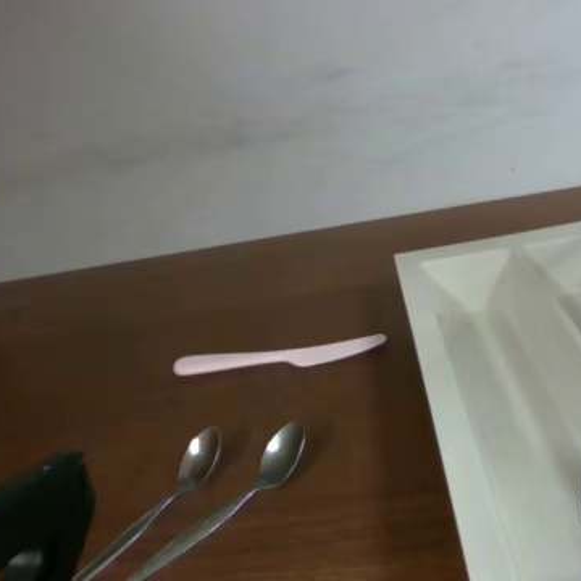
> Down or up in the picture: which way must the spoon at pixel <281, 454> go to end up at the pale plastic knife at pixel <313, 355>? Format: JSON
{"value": "up"}
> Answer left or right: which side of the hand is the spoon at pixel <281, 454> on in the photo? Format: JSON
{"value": "left"}
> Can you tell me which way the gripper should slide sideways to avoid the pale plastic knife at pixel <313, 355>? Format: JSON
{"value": "right"}
